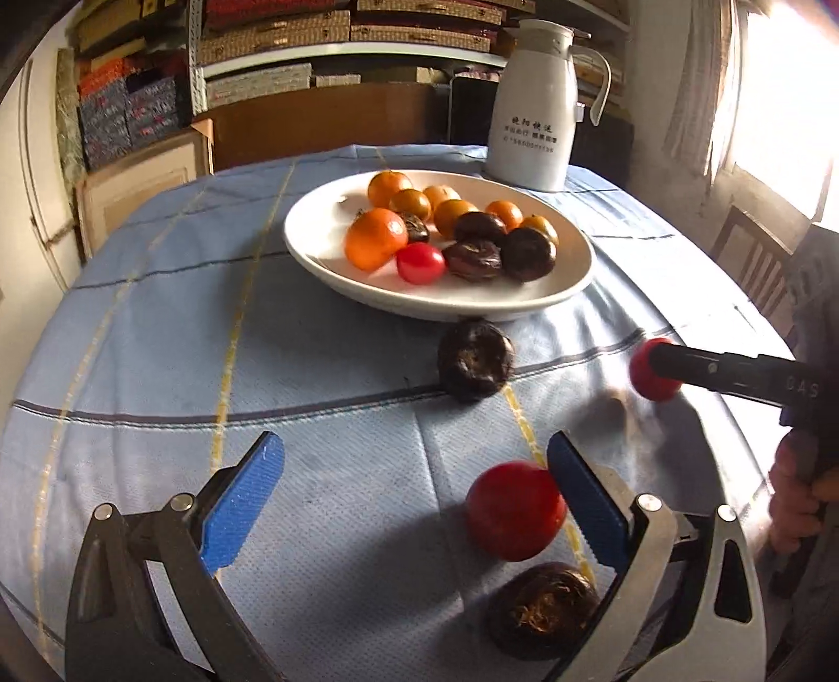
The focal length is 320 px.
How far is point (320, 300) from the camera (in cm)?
21.7
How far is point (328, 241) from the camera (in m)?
0.25
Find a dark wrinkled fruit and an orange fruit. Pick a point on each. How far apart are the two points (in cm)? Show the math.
Dark wrinkled fruit: pixel (473, 353), depth ≈ 16.1 cm
Orange fruit: pixel (377, 233), depth ≈ 19.6 cm
Difference across the image ≈ 9.2 cm
Depth difference = 19.6 - 16.1 = 3.5 cm
Straight-line distance = √(difference across the image² + depth difference²) = √(9.2² + 3.5²) = 9.8 cm
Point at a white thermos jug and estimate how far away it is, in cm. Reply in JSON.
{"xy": [534, 114], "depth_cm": 36.2}
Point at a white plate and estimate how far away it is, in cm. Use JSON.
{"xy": [319, 221], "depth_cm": 26.4}
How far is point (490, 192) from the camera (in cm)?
32.8
